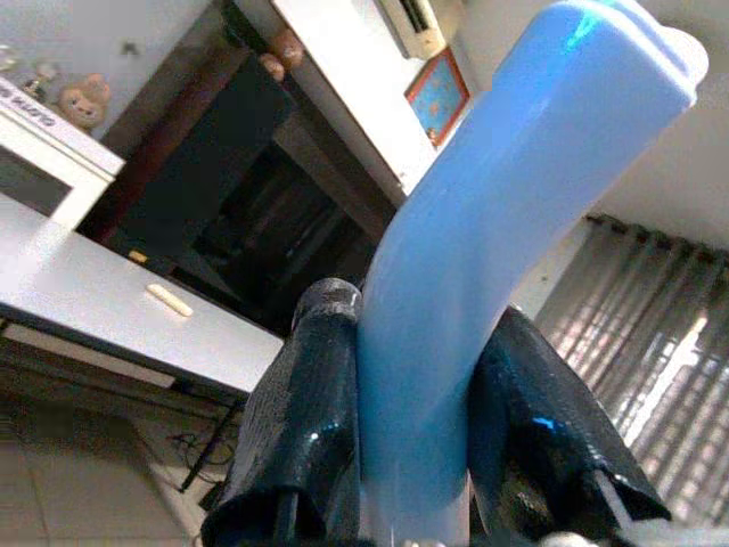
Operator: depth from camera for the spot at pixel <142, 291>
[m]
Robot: 1.037 metres
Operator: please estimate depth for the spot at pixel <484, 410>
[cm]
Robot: 6.8 centimetres
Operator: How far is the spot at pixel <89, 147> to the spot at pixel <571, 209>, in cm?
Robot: 129.8 centimetres
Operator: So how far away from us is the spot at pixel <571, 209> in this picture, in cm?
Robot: 6.6 centimetres
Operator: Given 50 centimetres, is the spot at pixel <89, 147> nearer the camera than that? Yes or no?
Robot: No
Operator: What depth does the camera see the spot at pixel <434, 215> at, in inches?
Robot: 2.5 inches
